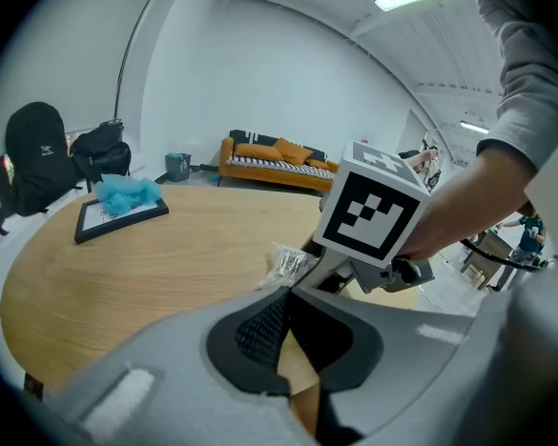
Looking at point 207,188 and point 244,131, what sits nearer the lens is point 207,188.
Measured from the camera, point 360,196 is 0.083m away.
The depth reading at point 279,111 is 1.781m.
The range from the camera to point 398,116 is 2.093m.
